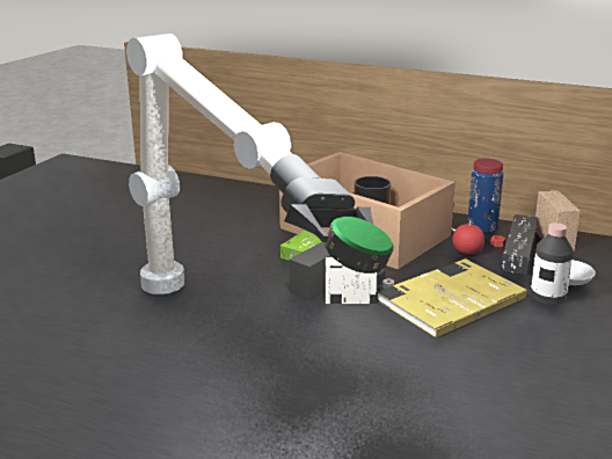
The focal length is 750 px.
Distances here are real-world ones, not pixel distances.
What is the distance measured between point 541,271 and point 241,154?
1.832ft

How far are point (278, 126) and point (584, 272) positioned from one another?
0.660 m

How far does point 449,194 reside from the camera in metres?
1.493

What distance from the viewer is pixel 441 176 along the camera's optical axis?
1991 millimetres

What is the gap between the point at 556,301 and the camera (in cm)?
128.0

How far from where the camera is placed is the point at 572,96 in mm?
1776

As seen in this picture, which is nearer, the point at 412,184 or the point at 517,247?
the point at 517,247

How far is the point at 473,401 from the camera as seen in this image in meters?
1.040

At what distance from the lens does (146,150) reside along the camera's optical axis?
1.230 m

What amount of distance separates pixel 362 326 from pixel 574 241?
52.3cm

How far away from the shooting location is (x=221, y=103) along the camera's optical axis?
1118 millimetres

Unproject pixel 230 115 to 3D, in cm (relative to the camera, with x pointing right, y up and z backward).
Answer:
(-11.2, 16.9, -111.2)

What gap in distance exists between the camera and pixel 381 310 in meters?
1.274

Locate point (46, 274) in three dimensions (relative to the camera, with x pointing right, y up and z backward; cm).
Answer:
(-47.1, -8.1, -140.9)

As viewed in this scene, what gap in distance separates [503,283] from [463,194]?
0.694 meters

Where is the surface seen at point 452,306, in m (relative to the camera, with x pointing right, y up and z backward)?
(0.247, -0.130, -1.249)

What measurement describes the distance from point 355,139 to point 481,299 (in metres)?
0.879

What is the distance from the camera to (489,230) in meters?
1.548

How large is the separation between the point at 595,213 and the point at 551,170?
6.24 inches
